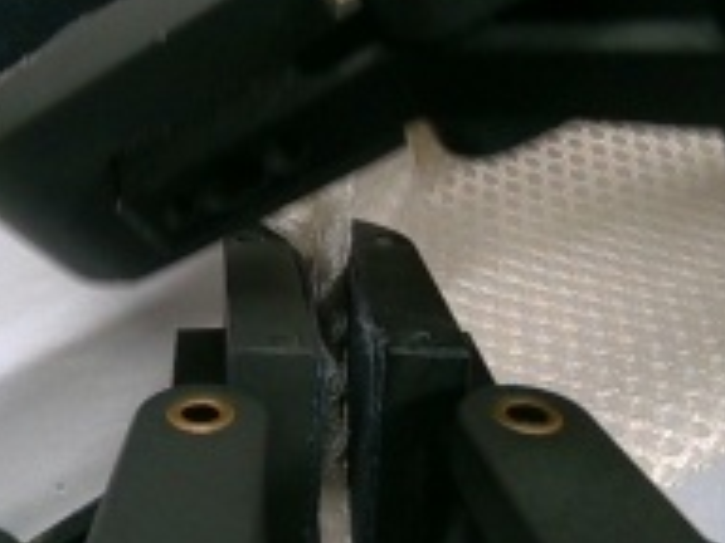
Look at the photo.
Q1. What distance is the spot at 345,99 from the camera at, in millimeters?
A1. I'd say 66 mm.

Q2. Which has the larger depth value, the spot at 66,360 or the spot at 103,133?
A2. The spot at 66,360, I'd say.

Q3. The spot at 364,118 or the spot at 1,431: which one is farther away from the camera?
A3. The spot at 1,431, it's more distant.

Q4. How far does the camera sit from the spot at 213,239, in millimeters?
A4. Around 74 mm.

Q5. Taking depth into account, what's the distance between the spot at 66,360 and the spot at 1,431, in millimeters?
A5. I'd say 14 mm.

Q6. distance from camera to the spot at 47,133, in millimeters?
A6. Approximately 64 mm.

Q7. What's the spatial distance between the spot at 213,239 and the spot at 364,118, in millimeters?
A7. Best guess: 18 mm.

